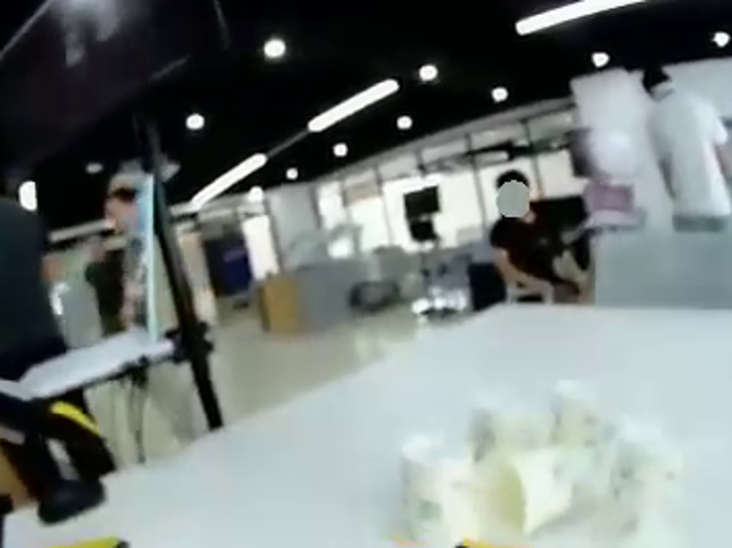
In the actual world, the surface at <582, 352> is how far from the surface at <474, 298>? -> 159.3 inches
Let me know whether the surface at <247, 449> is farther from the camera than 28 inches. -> no
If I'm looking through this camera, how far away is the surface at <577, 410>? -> 13.1 inches
